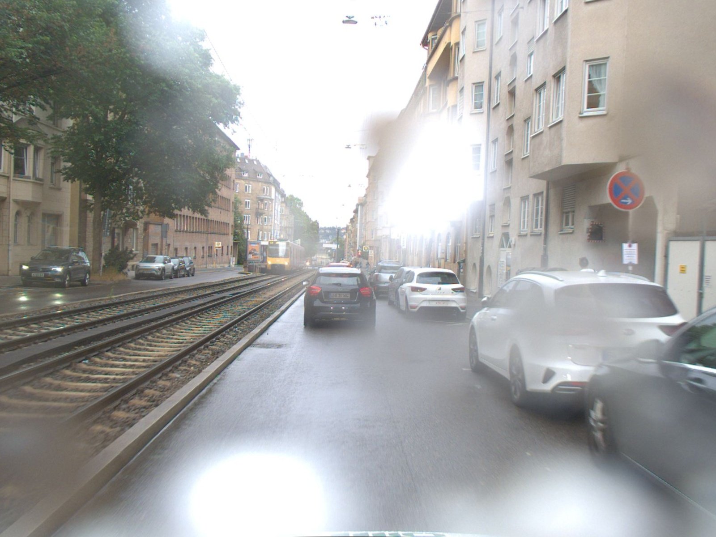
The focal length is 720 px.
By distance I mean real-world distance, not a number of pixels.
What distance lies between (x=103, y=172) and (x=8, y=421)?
31686mm

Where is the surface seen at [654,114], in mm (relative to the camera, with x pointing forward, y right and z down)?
(17420, 7118, -3525)

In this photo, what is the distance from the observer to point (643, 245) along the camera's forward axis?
65.0 feet

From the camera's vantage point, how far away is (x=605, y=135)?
17730mm

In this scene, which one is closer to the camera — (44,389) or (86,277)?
(44,389)

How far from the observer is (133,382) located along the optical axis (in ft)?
28.3

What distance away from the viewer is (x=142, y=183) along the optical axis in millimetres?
43056

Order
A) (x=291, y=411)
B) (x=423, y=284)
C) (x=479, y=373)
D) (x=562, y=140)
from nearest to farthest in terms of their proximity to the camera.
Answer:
1. (x=291, y=411)
2. (x=479, y=373)
3. (x=562, y=140)
4. (x=423, y=284)

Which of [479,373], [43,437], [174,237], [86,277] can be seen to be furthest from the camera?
[174,237]

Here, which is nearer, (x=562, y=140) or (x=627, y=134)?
(x=627, y=134)

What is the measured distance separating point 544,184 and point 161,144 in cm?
2771

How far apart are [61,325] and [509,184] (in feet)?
62.1

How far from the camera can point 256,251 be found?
7845cm

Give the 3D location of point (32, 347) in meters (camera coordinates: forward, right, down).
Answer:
(11.85, -5.36, 1.24)

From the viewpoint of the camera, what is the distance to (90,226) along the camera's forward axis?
156ft

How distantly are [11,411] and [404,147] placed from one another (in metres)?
70.6

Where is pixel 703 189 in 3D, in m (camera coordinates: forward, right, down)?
(19.81, 9.41, -2.07)

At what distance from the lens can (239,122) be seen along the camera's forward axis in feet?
133

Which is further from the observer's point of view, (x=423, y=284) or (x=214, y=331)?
(x=423, y=284)

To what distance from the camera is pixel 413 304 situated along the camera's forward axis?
20675 mm

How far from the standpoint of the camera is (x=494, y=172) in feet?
104

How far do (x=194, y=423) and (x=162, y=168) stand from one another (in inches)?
1297

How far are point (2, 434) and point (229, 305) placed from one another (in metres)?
18.2
